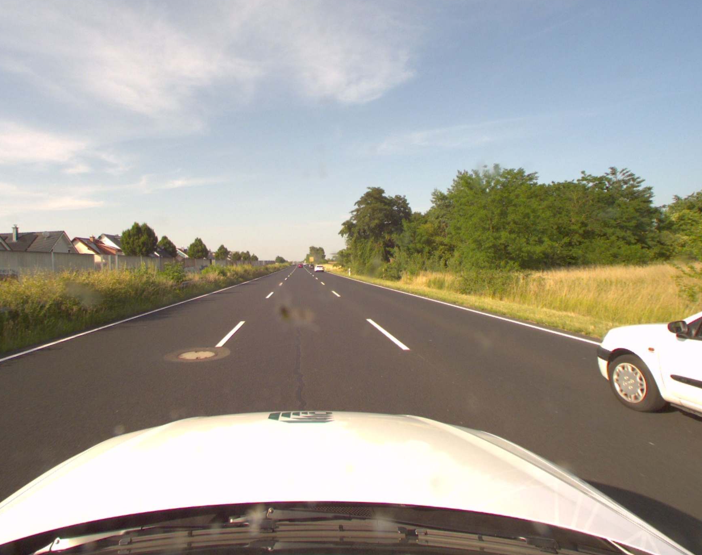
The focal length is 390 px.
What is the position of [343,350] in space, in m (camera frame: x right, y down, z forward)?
(-0.19, 1.29, 7.10)

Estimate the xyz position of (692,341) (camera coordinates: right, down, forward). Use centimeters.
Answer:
(303, 56, 405)

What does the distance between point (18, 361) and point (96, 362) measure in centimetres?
136

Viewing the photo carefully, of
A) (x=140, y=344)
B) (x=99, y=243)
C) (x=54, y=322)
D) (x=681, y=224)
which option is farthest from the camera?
(x=99, y=243)

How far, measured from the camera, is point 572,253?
46.6 m

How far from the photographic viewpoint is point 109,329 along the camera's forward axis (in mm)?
9095

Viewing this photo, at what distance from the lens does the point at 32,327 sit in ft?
25.9

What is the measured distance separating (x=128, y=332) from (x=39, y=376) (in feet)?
12.7

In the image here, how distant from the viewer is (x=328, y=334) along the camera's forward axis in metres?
8.71

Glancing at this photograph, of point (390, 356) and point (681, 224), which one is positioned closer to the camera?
point (390, 356)

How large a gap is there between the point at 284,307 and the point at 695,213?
6186 centimetres

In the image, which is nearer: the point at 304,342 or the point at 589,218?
the point at 304,342

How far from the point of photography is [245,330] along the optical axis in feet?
30.1

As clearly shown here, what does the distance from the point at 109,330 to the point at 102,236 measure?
7761cm

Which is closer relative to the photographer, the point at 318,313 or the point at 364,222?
the point at 318,313

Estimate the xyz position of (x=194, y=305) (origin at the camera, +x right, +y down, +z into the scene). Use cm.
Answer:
(-616, 111, 1458)

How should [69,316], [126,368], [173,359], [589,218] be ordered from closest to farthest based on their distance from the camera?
[126,368] < [173,359] < [69,316] < [589,218]

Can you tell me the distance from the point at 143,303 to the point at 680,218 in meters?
64.4

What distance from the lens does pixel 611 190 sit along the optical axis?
2040 inches

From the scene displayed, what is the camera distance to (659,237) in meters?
50.5

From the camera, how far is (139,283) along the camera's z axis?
47.7 ft

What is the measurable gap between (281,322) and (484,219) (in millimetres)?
25839

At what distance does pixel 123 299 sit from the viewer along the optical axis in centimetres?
1214
